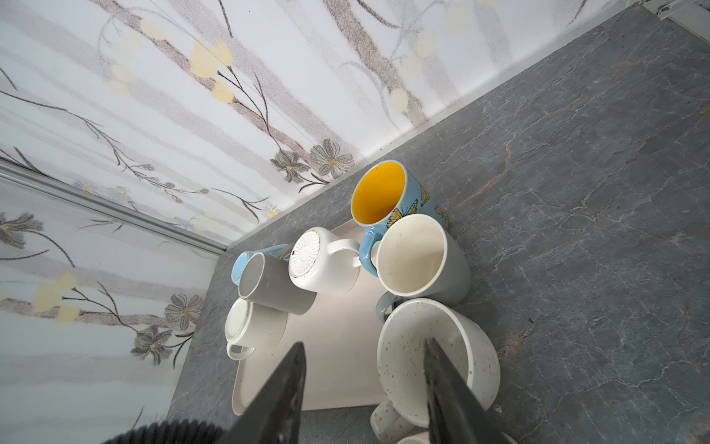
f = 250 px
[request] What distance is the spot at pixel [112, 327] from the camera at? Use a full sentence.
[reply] The spot at pixel [112, 327] lies at roughly 65.8 centimetres from the camera.
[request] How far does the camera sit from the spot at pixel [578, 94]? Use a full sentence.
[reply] The estimated depth of the spot at pixel [578, 94] from the camera is 31.3 centimetres.
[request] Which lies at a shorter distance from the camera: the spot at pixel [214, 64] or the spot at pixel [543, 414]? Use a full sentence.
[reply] Between the spot at pixel [543, 414] and the spot at pixel [214, 64], the nearer to the camera turns out to be the spot at pixel [543, 414].
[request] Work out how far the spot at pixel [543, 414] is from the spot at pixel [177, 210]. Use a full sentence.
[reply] The spot at pixel [177, 210] lies at a distance from the spot at pixel [543, 414] of about 91.5 centimetres.
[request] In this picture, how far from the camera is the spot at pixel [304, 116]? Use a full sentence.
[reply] In this image, the depth of the spot at pixel [304, 116] is roughly 51.3 centimetres.
